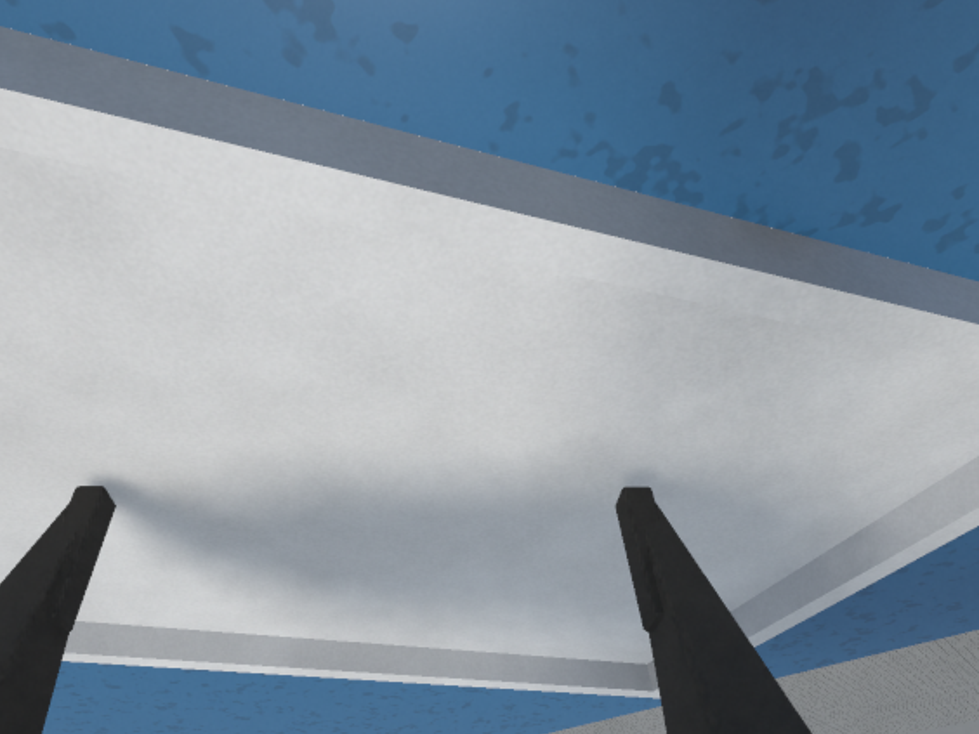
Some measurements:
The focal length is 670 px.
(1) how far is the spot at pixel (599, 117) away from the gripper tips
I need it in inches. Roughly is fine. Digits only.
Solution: 3
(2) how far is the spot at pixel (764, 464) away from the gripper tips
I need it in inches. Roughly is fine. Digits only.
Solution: 3
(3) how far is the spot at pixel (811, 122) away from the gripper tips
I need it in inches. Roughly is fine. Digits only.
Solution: 4
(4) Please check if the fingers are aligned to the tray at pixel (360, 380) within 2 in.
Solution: Yes.
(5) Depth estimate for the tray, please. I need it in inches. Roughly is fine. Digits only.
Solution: 4
